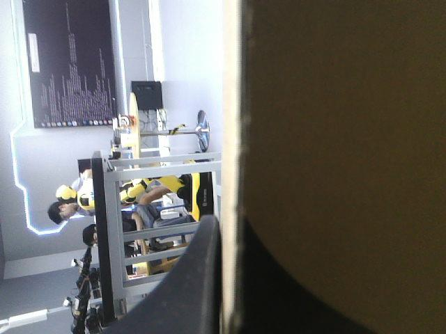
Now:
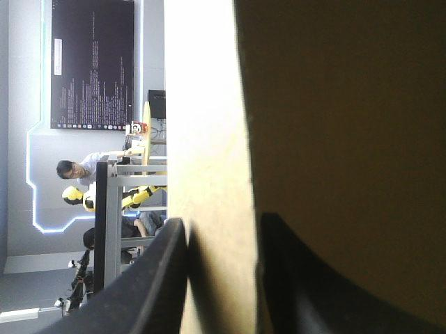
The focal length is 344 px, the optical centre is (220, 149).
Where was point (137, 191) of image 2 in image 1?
[131, 184]
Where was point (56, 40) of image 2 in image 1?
[30, 35]
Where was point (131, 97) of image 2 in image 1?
[114, 89]
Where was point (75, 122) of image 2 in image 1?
[59, 119]
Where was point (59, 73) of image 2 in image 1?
[37, 70]
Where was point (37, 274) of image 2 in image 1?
[37, 275]
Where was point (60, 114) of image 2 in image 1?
[43, 112]
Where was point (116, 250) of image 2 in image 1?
[119, 244]
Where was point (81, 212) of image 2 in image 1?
[75, 211]
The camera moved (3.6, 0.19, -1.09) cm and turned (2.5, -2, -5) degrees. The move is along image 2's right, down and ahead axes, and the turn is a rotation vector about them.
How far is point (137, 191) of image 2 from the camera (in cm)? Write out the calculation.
In image 1: (131, 184)
Lens distortion: small
Corrected for the turn = (131, 184) rotated by (-2.5, 2, 5) degrees = (140, 191)
Shift in x = 140 - 137 = 3 px, too small to triangulate
Depth ~ 348.7 cm
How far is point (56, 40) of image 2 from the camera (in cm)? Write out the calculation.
In image 1: (30, 35)
Lens distortion: small
Corrected for the turn = (30, 35) rotated by (-2.5, 2, 5) degrees = (57, 38)
Shift in y = 38 - 40 = -2 px, too small to triangulate
Depth ~ 657.9 cm
